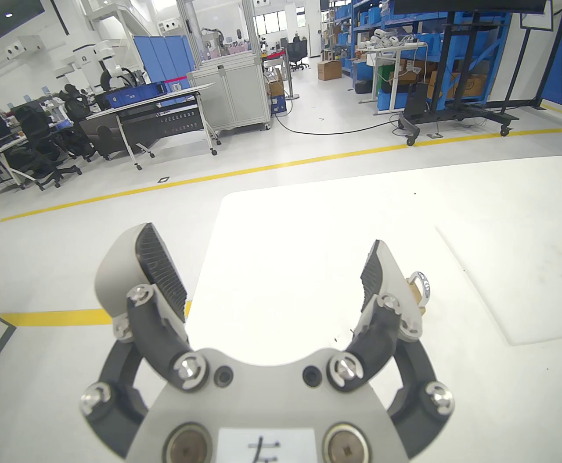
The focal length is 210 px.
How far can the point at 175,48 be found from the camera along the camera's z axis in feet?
17.940

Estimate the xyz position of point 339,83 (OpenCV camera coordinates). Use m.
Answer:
(1.513, -3.428, 4.665)

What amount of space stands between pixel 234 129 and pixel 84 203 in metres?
2.287

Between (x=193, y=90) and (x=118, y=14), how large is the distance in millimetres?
5548

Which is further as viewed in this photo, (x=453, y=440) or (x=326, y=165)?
(x=326, y=165)

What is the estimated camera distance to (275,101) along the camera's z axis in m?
3.615

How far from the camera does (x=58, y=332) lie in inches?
46.34

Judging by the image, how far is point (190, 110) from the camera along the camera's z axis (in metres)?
2.511

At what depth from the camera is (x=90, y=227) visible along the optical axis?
6.559 ft

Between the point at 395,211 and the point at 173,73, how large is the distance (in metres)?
7.597

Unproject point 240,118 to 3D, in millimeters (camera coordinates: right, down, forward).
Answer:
(-480, -1680, 3048)

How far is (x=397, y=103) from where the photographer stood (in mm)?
2770

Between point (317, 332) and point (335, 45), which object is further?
point (335, 45)

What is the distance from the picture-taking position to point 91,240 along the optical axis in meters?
1.831

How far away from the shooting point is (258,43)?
2.492m

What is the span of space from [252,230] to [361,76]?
4.941 m

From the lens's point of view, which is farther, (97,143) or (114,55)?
(97,143)
